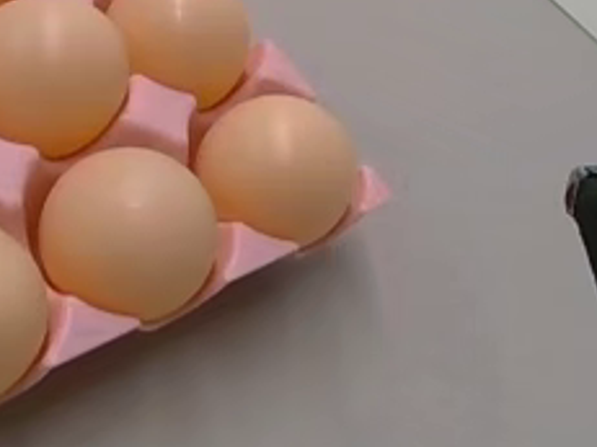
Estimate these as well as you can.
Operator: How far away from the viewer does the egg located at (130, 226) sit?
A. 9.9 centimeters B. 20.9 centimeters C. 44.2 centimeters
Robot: B
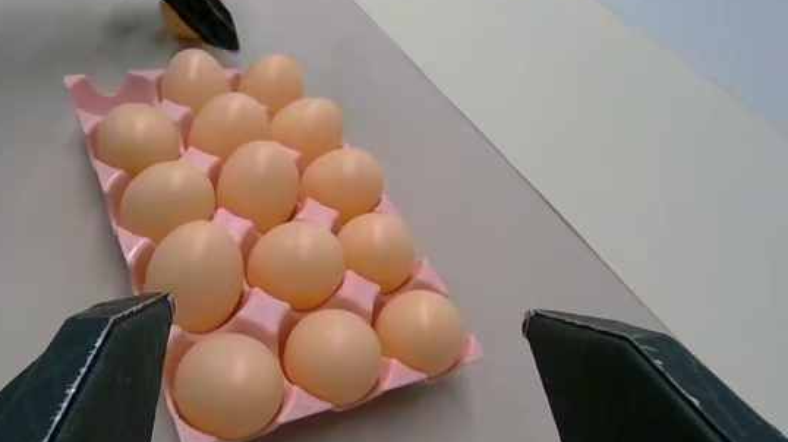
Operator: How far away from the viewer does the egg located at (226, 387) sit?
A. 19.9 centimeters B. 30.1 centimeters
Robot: A
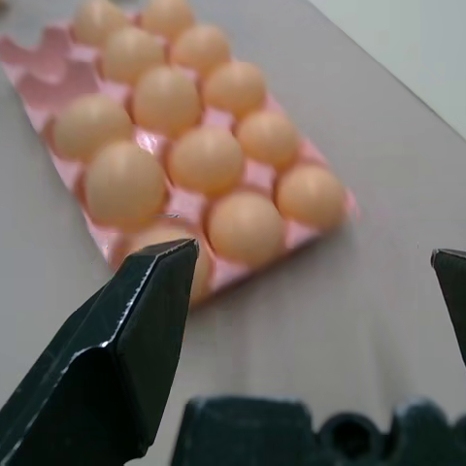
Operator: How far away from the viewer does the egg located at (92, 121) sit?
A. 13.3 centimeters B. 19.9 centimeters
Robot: B
